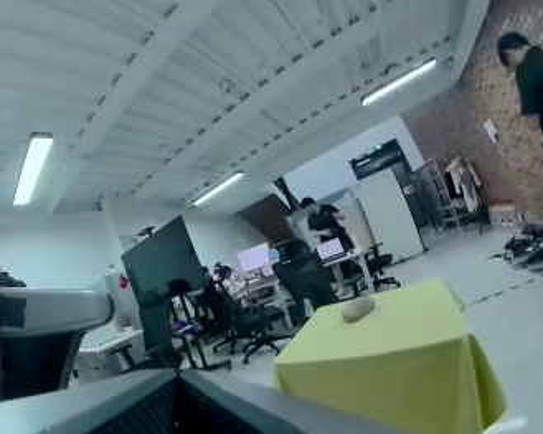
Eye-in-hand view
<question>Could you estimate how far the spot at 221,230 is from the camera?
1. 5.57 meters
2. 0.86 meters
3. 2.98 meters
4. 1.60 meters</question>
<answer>1</answer>
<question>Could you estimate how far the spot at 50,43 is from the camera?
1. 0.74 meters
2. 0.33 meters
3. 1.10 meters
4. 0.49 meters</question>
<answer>3</answer>
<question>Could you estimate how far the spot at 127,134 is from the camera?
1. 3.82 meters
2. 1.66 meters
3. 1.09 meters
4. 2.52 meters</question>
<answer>4</answer>
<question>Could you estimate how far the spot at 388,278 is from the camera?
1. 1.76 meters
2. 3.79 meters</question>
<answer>2</answer>
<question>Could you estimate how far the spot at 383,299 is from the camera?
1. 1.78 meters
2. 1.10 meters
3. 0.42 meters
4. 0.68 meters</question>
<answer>2</answer>
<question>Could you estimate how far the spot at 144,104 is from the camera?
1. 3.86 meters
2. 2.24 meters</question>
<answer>2</answer>
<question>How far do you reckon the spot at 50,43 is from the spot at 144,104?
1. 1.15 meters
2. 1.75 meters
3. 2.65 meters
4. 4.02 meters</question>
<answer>1</answer>
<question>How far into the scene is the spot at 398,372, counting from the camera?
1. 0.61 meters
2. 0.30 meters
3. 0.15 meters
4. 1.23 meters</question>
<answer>1</answer>
